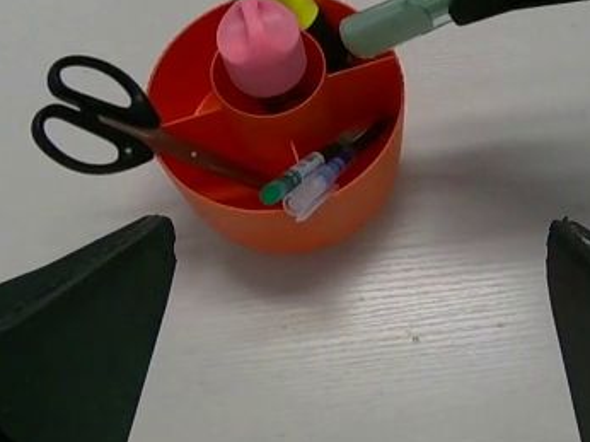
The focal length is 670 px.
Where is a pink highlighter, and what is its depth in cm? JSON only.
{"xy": [260, 38], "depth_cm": 32.3}
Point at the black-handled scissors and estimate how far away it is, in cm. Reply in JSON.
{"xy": [130, 128], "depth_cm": 35.4}
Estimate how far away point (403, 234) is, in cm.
44.5
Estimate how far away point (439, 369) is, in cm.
40.6
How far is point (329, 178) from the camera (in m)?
0.351
